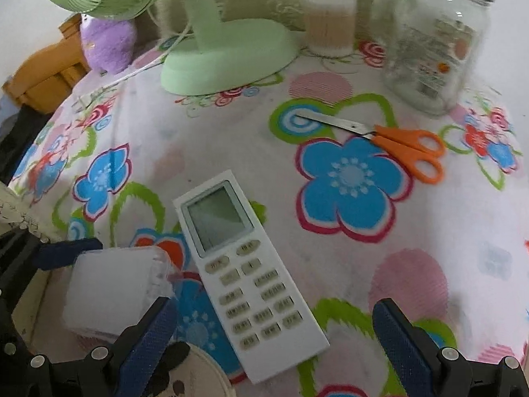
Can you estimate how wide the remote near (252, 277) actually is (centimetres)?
About 4.3 centimetres
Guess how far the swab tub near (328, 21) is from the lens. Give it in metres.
About 0.184 metres
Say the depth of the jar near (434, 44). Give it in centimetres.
About 11.5 centimetres
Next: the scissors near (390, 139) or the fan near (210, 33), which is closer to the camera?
The scissors
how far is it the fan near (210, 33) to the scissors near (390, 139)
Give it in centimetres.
About 22.1 centimetres
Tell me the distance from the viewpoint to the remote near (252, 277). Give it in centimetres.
About 12.6 centimetres
